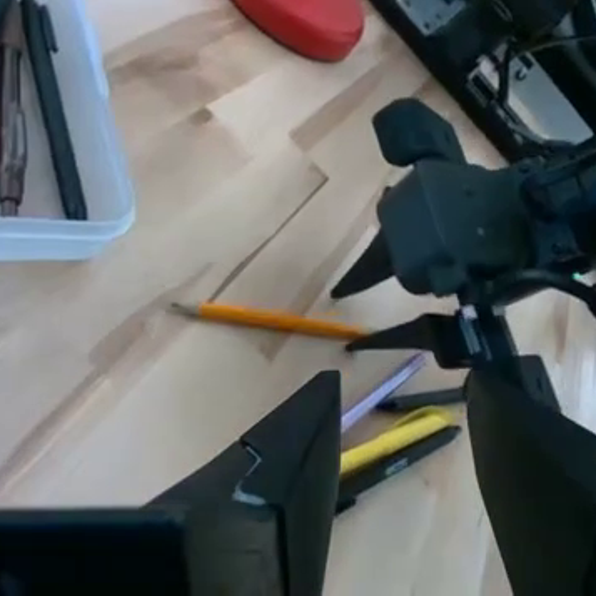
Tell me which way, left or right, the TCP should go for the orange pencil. left
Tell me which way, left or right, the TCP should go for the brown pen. left
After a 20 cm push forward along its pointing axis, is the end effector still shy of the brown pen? No
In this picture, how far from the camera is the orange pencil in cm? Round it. 29
